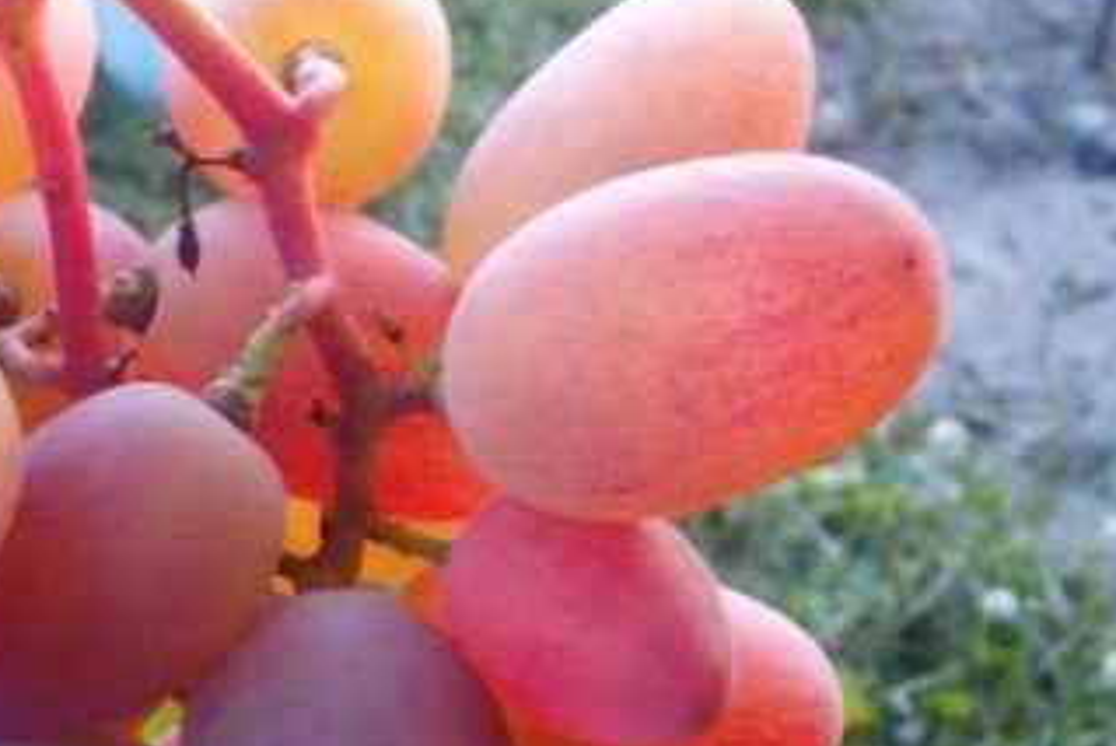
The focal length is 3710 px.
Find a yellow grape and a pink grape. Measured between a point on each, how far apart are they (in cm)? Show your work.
Yellow grape: at (638, 103), depth ~ 24.2 cm
Pink grape: at (690, 334), depth ~ 22.2 cm
Offset across the image ~ 1.6 cm
Depth offset = 24.2 - 22.2 = 2.0 cm
Straight-line distance = sqrt(offset across the image**2 + depth offset**2) = sqrt(1.6**2 + 2.0**2) = 2.6 cm
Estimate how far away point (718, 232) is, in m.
0.22
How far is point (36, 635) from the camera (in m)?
0.22
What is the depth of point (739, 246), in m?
0.22
